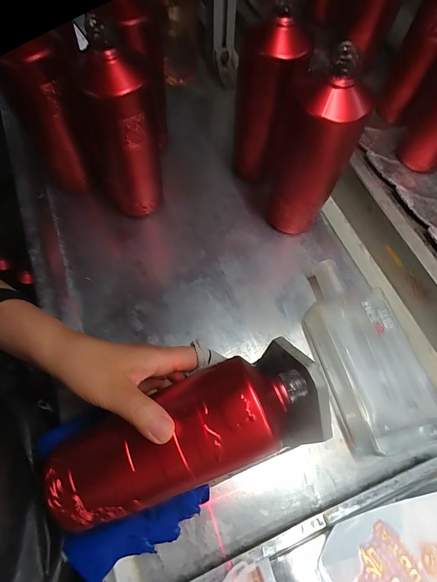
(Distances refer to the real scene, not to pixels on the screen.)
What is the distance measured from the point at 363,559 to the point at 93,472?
273 millimetres

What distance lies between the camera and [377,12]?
59.6 cm

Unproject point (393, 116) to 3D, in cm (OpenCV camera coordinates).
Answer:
(29.8, -29.7, 57.9)

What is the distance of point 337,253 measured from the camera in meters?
0.476

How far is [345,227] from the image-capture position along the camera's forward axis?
556mm

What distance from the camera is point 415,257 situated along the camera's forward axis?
1.551 feet

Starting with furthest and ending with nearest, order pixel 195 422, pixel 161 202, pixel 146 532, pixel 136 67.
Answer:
pixel 161 202
pixel 136 67
pixel 146 532
pixel 195 422

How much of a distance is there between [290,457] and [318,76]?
407 millimetres

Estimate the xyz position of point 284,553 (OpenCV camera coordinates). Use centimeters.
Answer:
(6.3, 25.1, 29.4)

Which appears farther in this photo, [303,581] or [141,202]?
[141,202]

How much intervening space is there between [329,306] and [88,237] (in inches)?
13.77

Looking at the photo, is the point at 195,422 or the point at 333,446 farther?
the point at 333,446

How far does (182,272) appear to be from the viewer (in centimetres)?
44.4

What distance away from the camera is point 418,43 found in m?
0.512

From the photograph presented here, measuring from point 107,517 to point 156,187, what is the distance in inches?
15.60

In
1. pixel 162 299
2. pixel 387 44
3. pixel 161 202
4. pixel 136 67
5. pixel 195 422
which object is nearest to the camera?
pixel 195 422

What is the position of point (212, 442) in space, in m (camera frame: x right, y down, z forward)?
(-0.005, 0.108, 0.224)

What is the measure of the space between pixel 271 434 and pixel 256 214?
0.356 meters

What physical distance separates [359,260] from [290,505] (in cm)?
37.4

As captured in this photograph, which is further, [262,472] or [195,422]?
[262,472]

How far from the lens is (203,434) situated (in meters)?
0.227

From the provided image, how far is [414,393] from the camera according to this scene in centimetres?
34.0

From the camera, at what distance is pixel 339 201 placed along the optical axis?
1.898 feet
